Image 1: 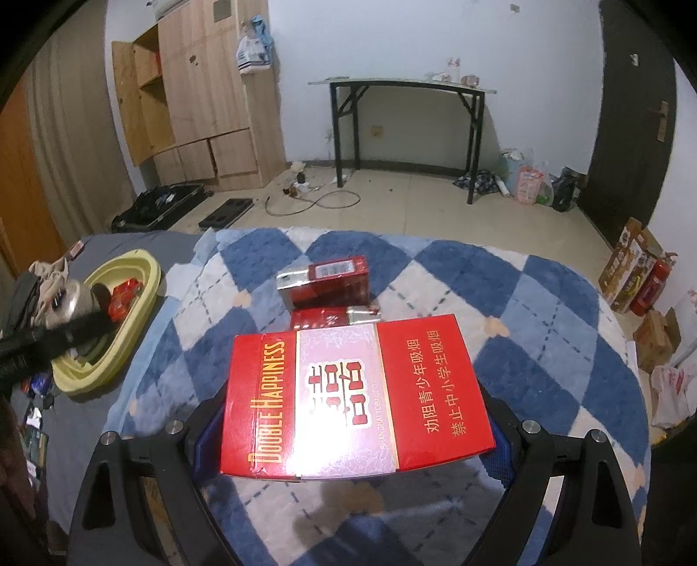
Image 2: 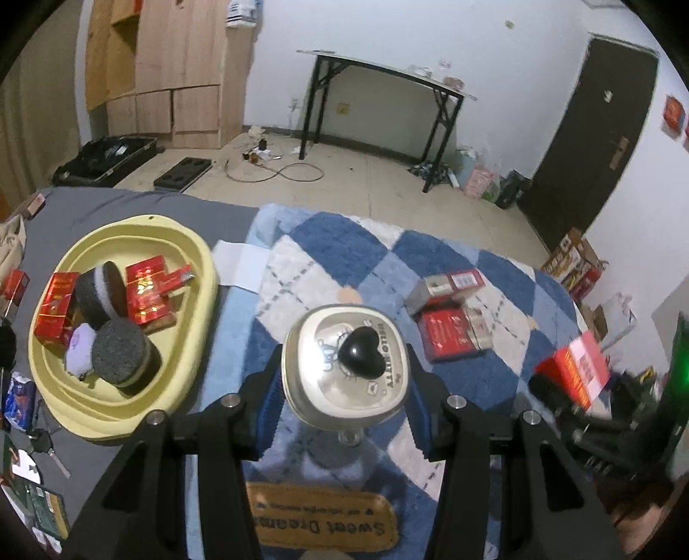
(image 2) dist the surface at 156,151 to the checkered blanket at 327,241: 176.0 cm
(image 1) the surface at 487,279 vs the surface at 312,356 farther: the surface at 487,279
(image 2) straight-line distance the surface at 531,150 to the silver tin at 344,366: 242.5 cm
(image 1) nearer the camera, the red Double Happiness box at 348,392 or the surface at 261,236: the red Double Happiness box at 348,392
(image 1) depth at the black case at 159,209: 138.2 cm
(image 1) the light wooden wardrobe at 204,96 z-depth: 118.9 cm
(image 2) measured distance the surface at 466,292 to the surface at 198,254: 30.4 cm
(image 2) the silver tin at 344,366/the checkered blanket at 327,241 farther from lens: the checkered blanket
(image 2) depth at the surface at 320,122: 164.2 cm
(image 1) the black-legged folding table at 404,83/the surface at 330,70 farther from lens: the surface at 330,70
